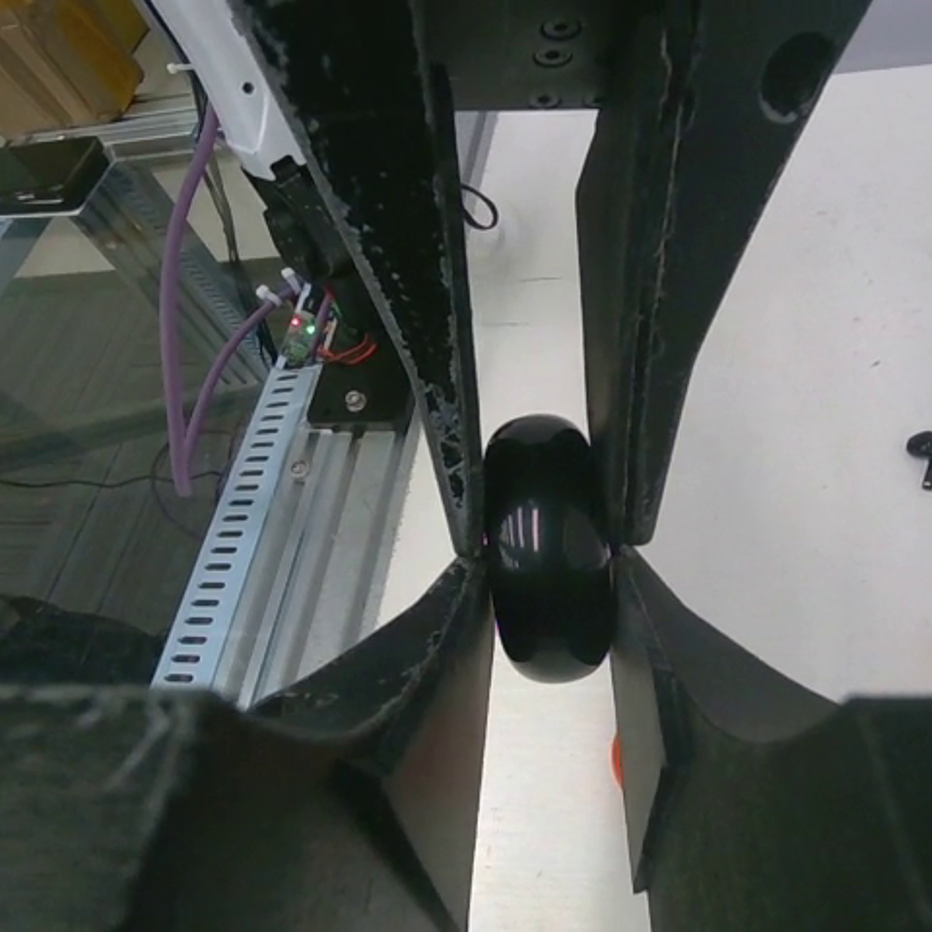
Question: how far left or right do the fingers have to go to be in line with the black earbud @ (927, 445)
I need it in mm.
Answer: 194 mm to the right

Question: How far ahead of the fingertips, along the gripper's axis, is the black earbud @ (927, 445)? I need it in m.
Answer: 0.182 m

